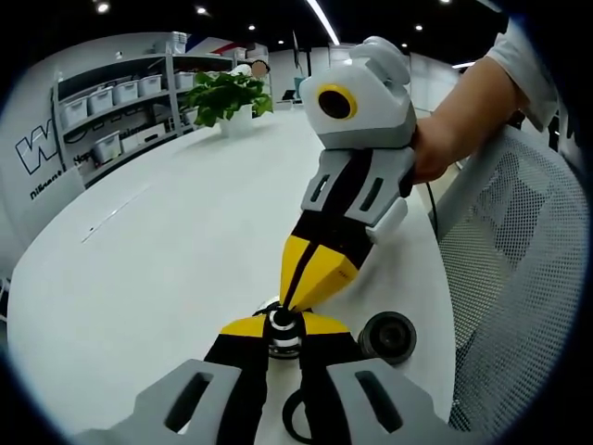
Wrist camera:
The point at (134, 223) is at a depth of 10.3 inches.
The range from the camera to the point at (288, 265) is 5.0 inches.
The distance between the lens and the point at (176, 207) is 11.4 inches.
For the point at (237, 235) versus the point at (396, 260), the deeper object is the point at (237, 235).
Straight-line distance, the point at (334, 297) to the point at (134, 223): 13.0 inches.
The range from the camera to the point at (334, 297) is 6.1 inches.
